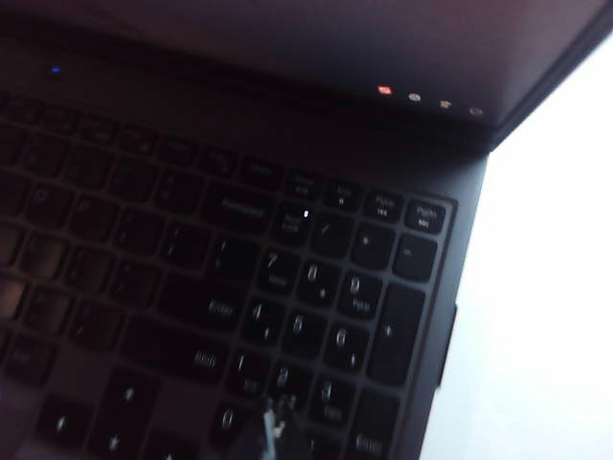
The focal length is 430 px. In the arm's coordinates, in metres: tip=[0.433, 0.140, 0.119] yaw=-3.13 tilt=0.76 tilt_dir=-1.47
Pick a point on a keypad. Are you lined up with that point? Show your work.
Keypad: pixel (316, 327)
Where the gripper would land if lowered straight down: (303, 368)
Offset right in the image ≈ 0.005 m
Offset up in the image ≈ 0.014 m
Image right, in the arm's axes = (cos(yaw), sin(yaw)) = (cos(-3.13), sin(-3.13)) = (-1.000, -0.012)
Image up, in the arm's axes = (-sin(yaw), cos(yaw)) = (0.012, -1.000)
Move = offset right × image right + offset up × image up = 0.005 × (-1.000, -0.012) + 0.014 × (0.012, -1.000) = (-0.005, -0.014) m
New position = tip + move = (0.433, 0.140) + (-0.005, -0.014) = (0.428, 0.126) m
Distance to move = √((-0.005)² + (-0.014)²) = 0.015 m
Lined up (within 0.02 m)? 0.015 < 0.02, so yes
